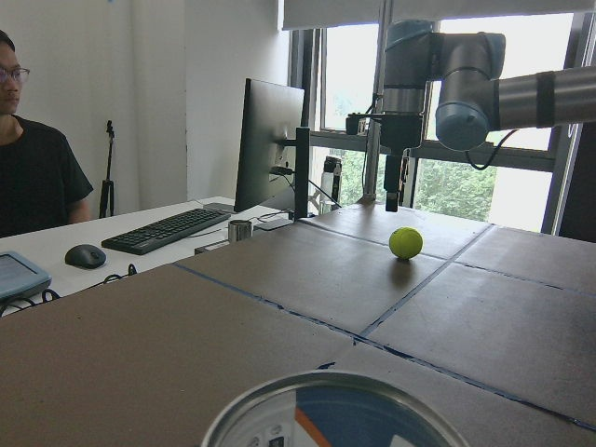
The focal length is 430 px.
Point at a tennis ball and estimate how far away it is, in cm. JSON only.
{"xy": [404, 239], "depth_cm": 87.6}
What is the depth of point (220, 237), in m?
1.287
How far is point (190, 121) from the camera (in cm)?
235.7
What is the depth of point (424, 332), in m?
0.608
